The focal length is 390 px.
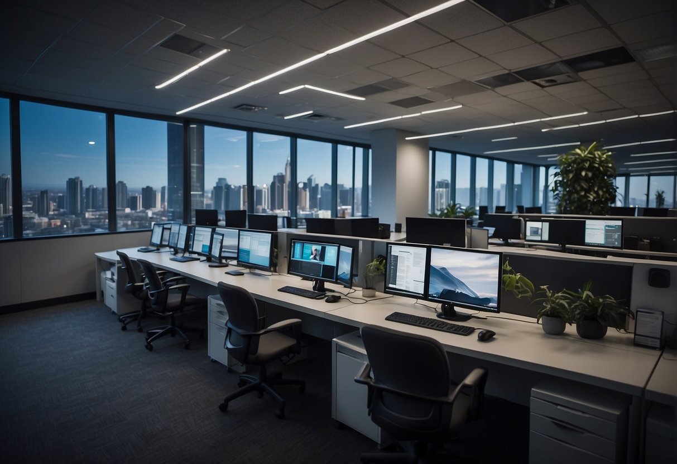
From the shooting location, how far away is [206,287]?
5098mm

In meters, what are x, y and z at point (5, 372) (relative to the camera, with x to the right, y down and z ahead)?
(-2.79, 1.18, 3.30)

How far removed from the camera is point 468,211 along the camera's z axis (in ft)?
28.7

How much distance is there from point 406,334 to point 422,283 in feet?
3.24

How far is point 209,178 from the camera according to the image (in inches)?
291

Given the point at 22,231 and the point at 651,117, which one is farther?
the point at 651,117

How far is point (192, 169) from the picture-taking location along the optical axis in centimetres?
710

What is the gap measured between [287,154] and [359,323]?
22.3 feet

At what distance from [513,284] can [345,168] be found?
7.95 m

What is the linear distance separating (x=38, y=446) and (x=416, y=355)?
231 centimetres

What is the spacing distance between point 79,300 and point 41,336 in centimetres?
169

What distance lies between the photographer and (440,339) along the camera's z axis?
6.87 ft

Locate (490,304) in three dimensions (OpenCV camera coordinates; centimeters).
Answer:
(88, 42, 227)

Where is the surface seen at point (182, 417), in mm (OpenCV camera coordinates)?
(-1043, 1243, 2633)

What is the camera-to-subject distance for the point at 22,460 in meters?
2.17

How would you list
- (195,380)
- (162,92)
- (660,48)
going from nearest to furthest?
(195,380) → (660,48) → (162,92)

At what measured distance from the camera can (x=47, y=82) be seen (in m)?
4.78

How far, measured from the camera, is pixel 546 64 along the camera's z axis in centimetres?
426

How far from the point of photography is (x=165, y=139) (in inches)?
270

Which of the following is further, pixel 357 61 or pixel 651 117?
pixel 651 117

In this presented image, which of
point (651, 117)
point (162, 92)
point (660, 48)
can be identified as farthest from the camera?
point (651, 117)

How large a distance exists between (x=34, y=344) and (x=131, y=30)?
321 cm

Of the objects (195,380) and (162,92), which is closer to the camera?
(195,380)
